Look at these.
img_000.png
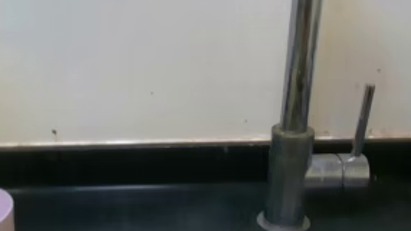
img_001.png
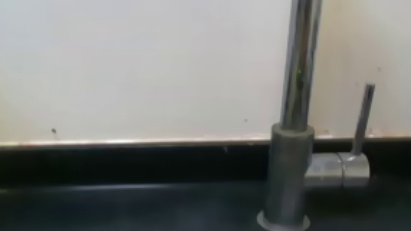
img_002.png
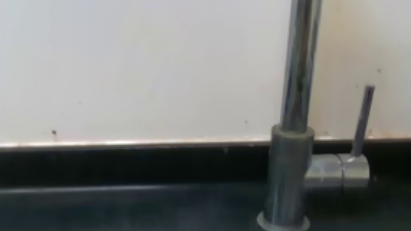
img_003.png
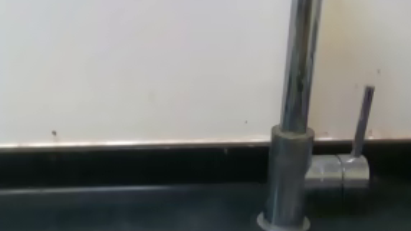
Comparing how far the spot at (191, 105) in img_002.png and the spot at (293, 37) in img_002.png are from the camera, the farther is the spot at (191, 105) in img_002.png.
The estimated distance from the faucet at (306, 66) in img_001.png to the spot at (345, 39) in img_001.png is 138 mm.
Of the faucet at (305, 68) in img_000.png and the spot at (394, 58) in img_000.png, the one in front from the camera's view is the faucet at (305, 68) in img_000.png.
